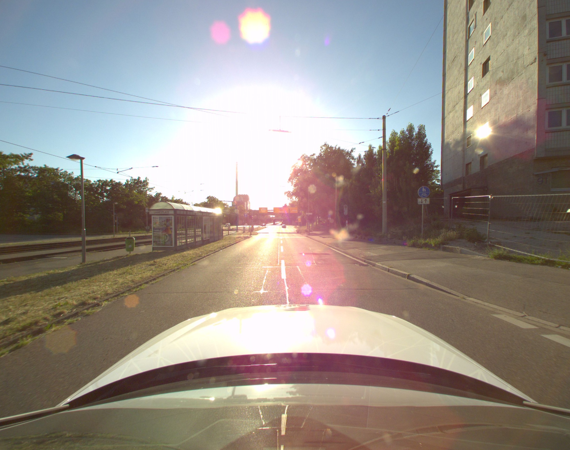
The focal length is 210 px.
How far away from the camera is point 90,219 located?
43221 mm

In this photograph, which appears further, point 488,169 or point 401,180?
point 488,169

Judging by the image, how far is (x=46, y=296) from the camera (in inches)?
180

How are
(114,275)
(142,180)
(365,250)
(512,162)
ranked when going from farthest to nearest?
(142,180)
(512,162)
(365,250)
(114,275)

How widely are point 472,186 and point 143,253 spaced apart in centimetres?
2787

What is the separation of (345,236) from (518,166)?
14038mm

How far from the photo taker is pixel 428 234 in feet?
38.2

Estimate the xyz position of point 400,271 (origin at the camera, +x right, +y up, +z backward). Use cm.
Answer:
(341, -143, -652)

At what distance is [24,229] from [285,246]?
5065 cm

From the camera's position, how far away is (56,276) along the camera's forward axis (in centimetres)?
655

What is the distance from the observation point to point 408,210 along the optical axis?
1632 cm

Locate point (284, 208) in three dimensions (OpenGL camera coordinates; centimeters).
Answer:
(-127, 442, -6218)

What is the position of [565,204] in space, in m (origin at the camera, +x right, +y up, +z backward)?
(16.76, 1.15, -12.92)

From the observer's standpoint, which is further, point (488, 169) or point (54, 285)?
point (488, 169)

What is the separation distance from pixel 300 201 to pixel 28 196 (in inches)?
2482

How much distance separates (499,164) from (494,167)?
74 centimetres

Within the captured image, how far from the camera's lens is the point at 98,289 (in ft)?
16.1

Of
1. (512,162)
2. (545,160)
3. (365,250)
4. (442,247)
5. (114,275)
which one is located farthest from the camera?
(512,162)

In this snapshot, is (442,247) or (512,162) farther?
(512,162)

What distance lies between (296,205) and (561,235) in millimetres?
66975

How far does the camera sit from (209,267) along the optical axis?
757 cm

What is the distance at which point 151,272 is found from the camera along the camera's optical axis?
6973 millimetres

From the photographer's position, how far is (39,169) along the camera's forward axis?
1697 inches
